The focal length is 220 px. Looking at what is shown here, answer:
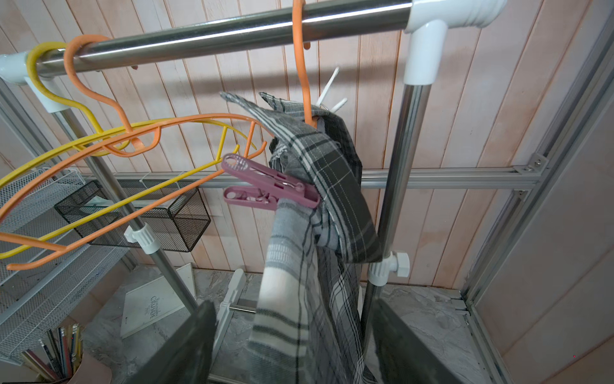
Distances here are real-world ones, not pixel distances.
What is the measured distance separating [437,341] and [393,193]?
544 millimetres

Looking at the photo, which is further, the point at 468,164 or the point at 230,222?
the point at 230,222

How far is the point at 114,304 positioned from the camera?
0.74 metres

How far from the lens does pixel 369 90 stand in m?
0.42

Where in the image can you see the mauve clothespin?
(269, 189)

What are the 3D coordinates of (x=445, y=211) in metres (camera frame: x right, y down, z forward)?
(0.358, 0.049, 0.508)

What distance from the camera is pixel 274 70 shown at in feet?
1.44

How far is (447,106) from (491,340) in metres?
0.57

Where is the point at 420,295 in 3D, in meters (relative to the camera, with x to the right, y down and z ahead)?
(0.377, 0.294, 0.640)

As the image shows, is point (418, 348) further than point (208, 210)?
No

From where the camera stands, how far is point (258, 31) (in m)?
0.17

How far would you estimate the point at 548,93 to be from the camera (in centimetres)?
35.0

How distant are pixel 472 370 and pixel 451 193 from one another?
0.39 metres

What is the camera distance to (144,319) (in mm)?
675

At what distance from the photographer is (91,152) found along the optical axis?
24.4 cm

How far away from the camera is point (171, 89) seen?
20.04 inches

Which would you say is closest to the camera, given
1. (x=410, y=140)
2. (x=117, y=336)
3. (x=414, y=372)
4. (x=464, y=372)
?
(x=414, y=372)

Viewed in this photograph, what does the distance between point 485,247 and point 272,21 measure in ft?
2.17
